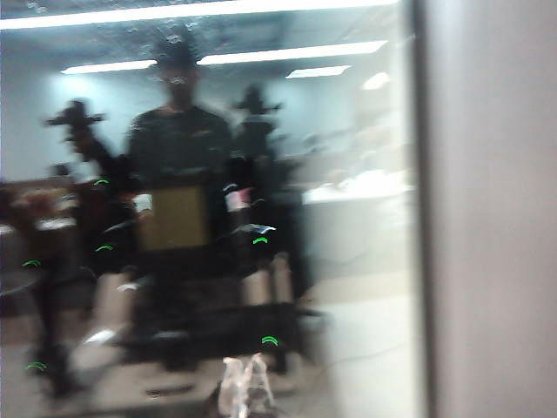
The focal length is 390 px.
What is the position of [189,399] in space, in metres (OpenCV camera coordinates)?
(-0.249, 0.507, 1.053)

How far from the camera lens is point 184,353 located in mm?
1187

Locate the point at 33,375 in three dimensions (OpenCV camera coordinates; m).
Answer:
(-0.666, 0.447, 1.054)

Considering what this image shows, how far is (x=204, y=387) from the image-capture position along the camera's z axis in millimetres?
1095

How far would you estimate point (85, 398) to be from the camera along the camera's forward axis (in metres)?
1.091

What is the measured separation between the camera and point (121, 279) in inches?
62.51

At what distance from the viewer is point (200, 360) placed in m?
1.215

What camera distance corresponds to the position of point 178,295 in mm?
1547

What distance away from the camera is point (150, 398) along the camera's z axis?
1.070 meters

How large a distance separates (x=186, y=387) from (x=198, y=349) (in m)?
0.131

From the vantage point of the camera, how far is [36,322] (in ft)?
3.456

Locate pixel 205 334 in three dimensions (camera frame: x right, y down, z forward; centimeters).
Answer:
(-24.1, 39.3, 122.9)

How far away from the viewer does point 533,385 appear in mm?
415
